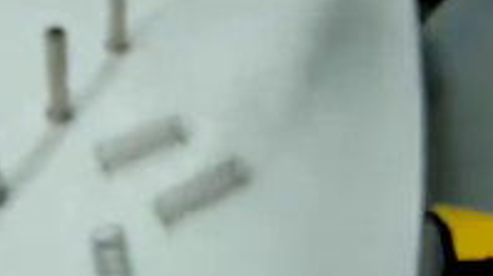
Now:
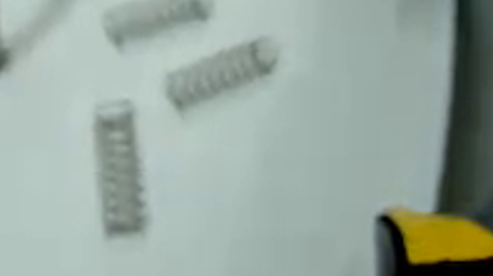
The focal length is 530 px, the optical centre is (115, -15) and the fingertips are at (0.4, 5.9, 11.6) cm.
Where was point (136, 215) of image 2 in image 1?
out of view
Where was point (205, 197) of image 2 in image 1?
out of view
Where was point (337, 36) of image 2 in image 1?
[307, 143]
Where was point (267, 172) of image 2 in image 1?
[251, 274]
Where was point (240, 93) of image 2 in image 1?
[221, 205]
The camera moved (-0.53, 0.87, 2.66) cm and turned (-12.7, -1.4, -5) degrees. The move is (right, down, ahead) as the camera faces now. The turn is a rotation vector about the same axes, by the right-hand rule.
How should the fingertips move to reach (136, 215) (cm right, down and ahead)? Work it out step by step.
Same point in image 1: out of view, so can't triangulate
Estimated depth ~ 18.1 cm
Right of the camera ~ 0.8 cm
Down from the camera ~ 8.4 cm
From the fingertips = (right, down, depth) - fingertips = (0.8, 8.4, 18.1) - (0.4, 5.9, 11.6) = (0.4, 2.5, 6.5) cm
If I closed now, would that point be between the fingertips? no
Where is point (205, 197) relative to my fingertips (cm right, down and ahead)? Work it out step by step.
Same point in image 1: out of view, so can't triangulate
Estimated depth ~ 18.9 cm
Right of the camera ~ 3.4 cm
Down from the camera ~ 8.1 cm
From the fingertips = (right, down, depth) - fingertips = (3.4, 8.1, 18.9) - (0.4, 5.9, 11.6) = (3.0, 2.2, 7.3) cm
If I closed now, would that point be between the fingertips? no
